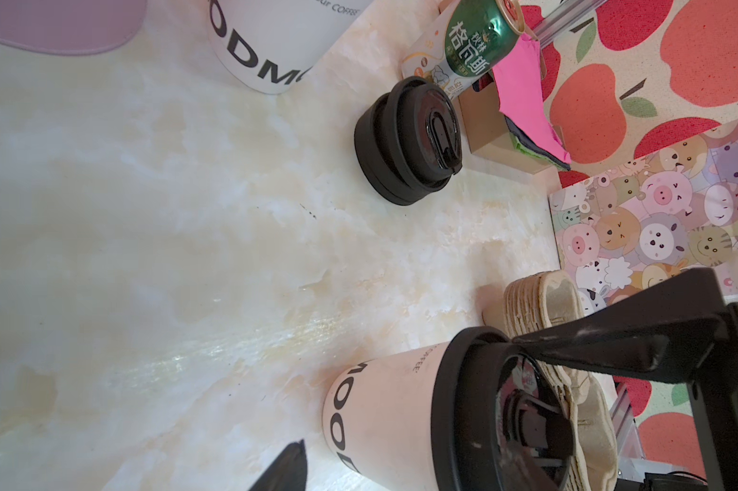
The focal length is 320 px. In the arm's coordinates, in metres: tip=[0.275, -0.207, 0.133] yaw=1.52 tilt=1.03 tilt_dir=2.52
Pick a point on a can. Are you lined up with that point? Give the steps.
Can: at (472, 35)
Spot straight below the gripper: (254, 429)
Error right in the picture ≈ 0.111 m
Error up in the picture ≈ 0.298 m
Picture right, in the arm's axes = (cos(yaw), sin(yaw)) = (cos(1.52), sin(1.52)) = (0.051, 0.999)
Picture up, in the arm's axes = (-sin(yaw), cos(yaw)) = (-0.999, 0.051)
Move = error right × picture right + error up × picture up = 0.111 × (0.051, 0.999) + 0.298 × (-0.999, 0.051) = (-0.292, 0.126) m
Target = tip + move = (0.275, -0.207) + (-0.292, 0.126) = (-0.017, -0.081) m
Length of the move = √((-0.292)² + 0.126²) = 0.318 m
Lined up (within 0.02 m)? 0.318 ≥ 0.02, so no
